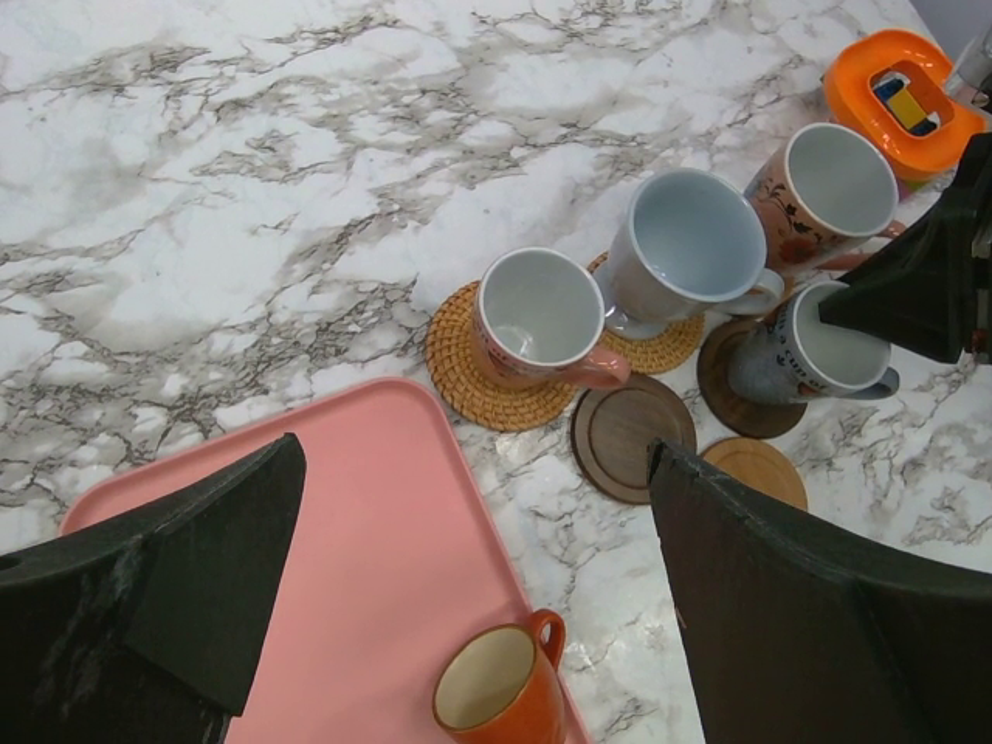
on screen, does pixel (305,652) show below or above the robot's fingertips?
below
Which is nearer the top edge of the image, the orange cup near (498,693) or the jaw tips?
the jaw tips
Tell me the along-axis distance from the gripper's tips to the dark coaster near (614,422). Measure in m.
0.158
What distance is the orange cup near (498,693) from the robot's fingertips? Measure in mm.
210
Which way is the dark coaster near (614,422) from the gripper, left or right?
right
